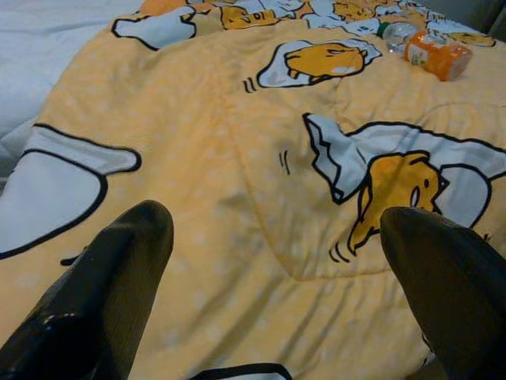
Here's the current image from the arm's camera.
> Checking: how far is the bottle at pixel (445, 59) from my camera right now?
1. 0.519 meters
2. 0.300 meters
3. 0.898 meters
1. 0.519 meters
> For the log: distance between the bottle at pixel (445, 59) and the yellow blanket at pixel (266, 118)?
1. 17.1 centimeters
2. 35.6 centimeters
2. 35.6 centimeters
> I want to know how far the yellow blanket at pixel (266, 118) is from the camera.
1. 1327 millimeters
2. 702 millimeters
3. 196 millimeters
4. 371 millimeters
4. 371 millimeters
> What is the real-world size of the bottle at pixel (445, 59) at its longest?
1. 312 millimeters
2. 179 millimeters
2. 179 millimeters
